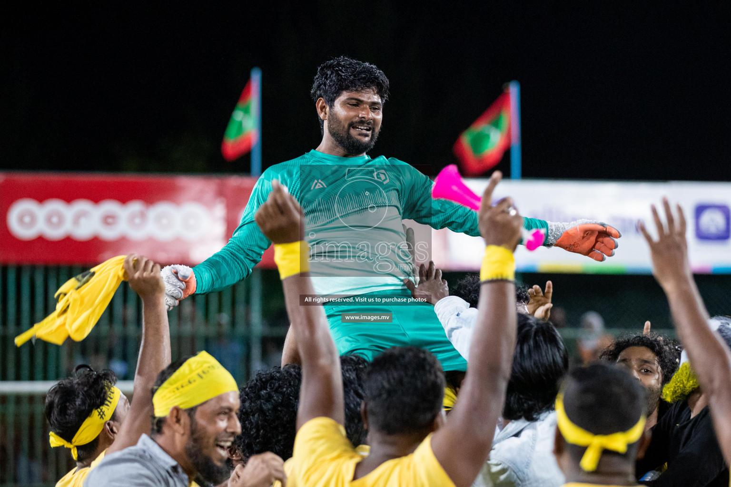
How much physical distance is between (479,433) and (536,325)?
1.00 m

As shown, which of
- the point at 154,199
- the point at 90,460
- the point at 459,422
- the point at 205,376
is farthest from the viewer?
the point at 154,199

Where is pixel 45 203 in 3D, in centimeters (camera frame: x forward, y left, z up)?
(890, 362, 46)

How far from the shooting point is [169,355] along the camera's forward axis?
3377 millimetres

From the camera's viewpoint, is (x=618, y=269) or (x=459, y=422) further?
(x=618, y=269)

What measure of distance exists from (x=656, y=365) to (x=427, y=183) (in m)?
1.52

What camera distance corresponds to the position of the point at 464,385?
7.16 feet

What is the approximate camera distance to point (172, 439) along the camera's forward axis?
2.93m

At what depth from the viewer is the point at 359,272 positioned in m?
4.03

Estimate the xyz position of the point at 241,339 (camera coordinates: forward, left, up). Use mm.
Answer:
(9477, 1495, -1156)

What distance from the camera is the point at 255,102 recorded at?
43.4 ft

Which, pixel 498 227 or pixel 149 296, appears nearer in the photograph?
pixel 498 227

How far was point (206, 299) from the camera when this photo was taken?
978 centimetres

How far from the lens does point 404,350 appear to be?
96.2 inches

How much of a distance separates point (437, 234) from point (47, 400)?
6.55 metres

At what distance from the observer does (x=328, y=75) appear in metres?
4.26

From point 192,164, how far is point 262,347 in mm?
12331

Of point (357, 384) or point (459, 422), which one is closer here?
point (459, 422)

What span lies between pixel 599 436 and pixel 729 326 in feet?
5.45

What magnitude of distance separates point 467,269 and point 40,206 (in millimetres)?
5080

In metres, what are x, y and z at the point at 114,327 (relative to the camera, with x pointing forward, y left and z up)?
(9.23, 2.95, -0.99)

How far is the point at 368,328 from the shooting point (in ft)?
13.0

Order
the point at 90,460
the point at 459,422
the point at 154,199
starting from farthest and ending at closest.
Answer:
the point at 154,199 → the point at 90,460 → the point at 459,422
